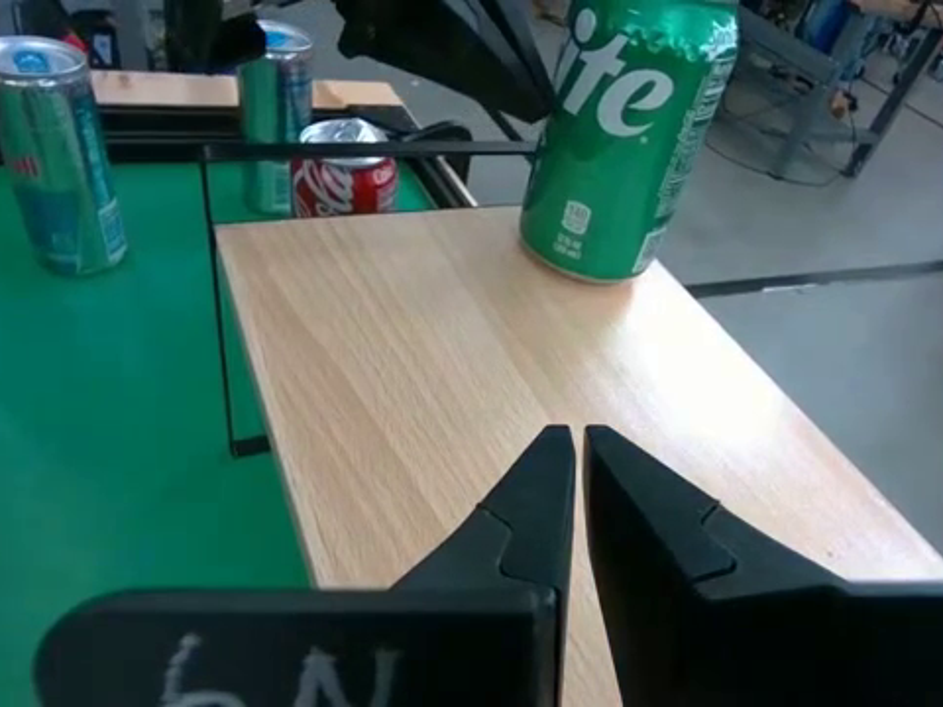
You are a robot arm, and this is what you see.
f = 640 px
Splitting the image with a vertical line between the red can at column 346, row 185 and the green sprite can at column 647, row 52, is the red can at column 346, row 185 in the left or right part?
Left.
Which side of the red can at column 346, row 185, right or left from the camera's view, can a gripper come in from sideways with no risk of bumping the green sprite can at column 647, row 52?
Left.
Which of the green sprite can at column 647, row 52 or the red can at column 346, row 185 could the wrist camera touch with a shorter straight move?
The green sprite can.
